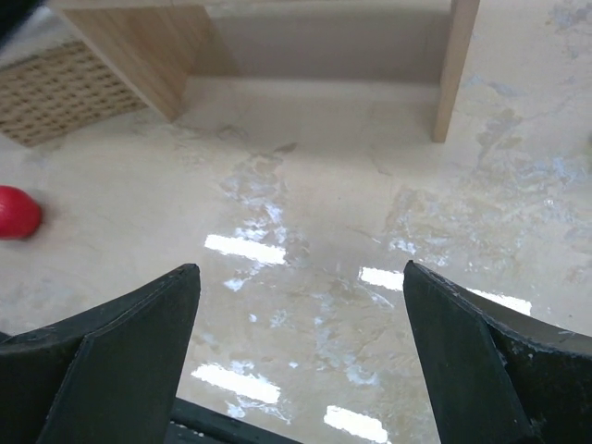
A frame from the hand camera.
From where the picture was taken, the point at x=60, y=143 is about 23 inches away.
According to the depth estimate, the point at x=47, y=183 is 22 inches from the camera.
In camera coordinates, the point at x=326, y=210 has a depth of 17 inches.
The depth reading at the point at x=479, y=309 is 4 inches.
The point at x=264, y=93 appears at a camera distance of 20 inches.
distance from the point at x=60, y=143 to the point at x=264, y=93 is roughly 14 inches
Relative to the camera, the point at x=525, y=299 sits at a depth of 14 inches.
